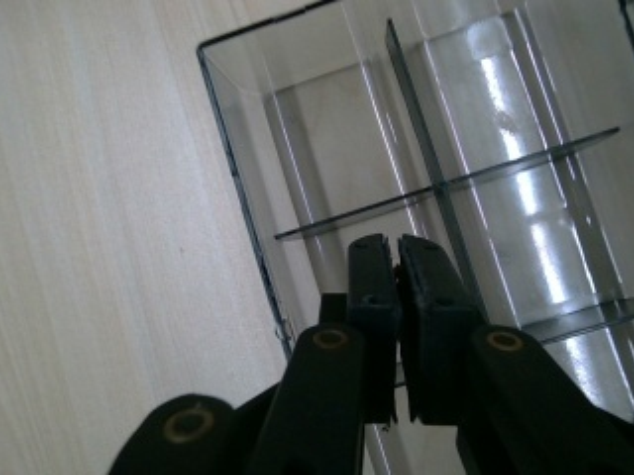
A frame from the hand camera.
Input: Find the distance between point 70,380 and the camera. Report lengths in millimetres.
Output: The camera is 187 mm from point 70,380.
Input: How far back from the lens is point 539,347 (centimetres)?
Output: 6.5 cm or so.
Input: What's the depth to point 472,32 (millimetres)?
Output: 163 mm, roughly.
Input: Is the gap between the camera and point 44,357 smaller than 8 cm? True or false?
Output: false
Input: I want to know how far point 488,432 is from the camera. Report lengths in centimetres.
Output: Approximately 6.1 cm.
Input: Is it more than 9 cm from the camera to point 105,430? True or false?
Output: true
